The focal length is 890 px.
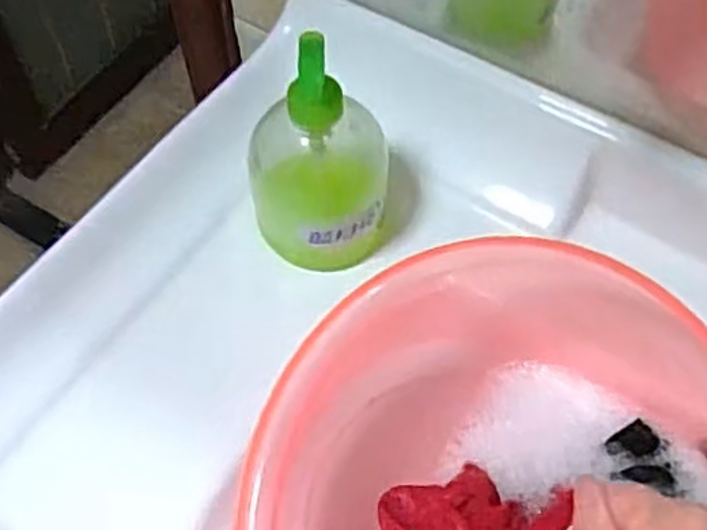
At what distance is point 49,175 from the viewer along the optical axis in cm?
165.7

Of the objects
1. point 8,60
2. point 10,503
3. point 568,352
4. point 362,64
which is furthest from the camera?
point 8,60

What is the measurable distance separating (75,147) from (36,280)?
1.20 metres

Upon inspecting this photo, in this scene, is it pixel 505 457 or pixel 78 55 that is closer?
pixel 505 457

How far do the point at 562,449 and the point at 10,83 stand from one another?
1.26 m

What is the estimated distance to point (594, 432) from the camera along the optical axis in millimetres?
548

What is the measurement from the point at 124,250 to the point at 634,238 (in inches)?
13.07

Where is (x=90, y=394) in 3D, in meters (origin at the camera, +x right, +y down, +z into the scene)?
(-0.155, 0.077, 0.530)

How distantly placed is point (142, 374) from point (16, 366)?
7.0cm

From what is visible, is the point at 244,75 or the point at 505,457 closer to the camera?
the point at 505,457

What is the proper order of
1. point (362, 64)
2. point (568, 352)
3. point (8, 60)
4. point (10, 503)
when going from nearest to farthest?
point (10, 503), point (568, 352), point (362, 64), point (8, 60)

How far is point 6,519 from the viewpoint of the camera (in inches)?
19.15

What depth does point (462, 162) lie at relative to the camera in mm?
625

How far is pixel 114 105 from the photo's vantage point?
1671 mm

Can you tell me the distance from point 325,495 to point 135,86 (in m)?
1.32

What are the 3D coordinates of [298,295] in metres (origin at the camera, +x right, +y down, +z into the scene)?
(-0.036, 0.020, 0.591)

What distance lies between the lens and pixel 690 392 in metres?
0.53

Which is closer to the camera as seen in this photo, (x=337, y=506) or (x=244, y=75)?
(x=337, y=506)

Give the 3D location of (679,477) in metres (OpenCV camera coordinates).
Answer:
(0.195, 0.127, 0.527)

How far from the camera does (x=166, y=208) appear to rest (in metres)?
0.57

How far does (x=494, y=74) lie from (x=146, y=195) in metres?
0.24

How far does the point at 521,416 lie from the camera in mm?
551

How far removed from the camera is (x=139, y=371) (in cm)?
54.0
